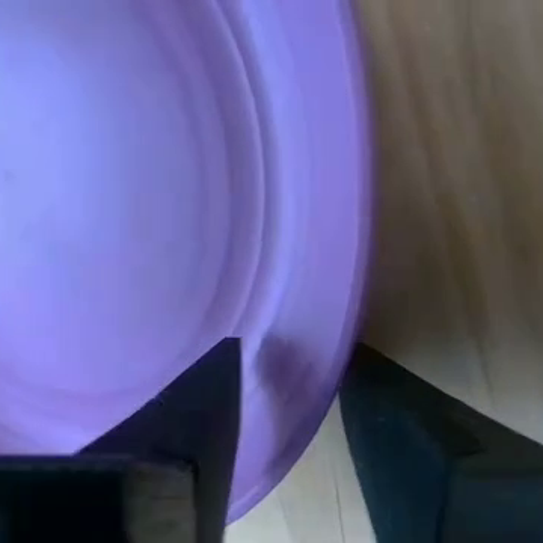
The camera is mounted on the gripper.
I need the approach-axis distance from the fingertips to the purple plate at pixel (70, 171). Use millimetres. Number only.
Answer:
22
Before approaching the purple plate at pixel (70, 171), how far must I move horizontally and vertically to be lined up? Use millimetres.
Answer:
left by 54, up by 39
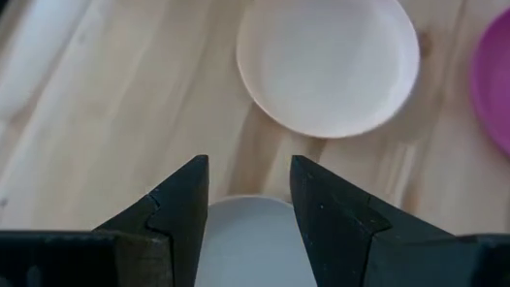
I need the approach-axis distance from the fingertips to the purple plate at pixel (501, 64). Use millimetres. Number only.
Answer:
234
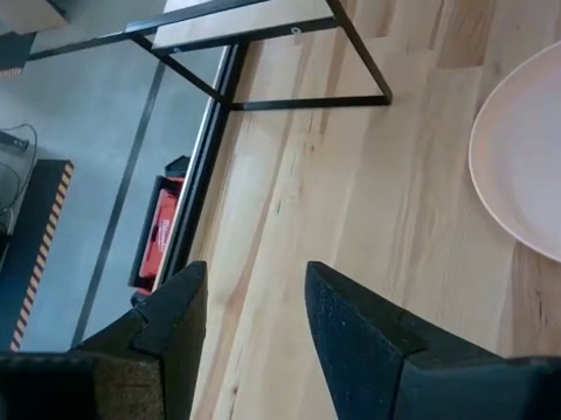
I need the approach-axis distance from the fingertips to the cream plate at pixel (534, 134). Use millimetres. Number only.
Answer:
205
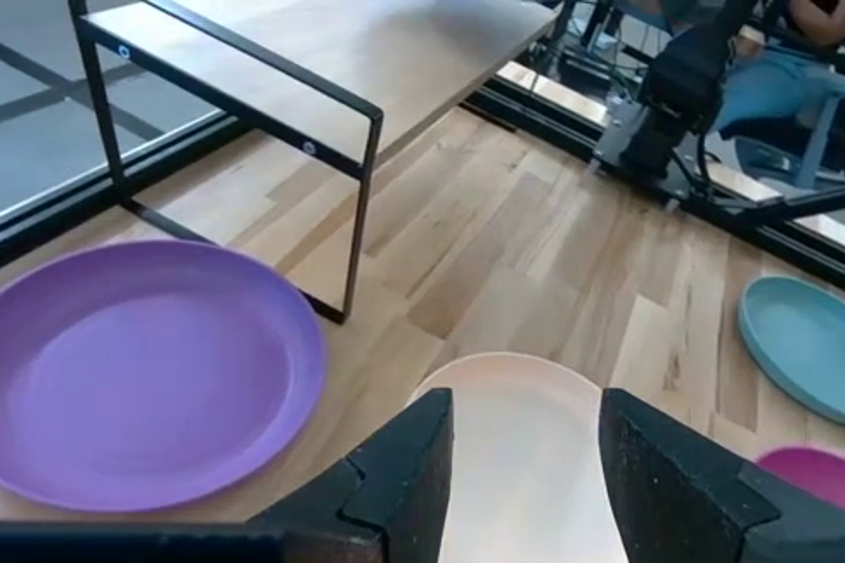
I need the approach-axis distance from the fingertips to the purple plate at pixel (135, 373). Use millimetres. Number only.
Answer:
216
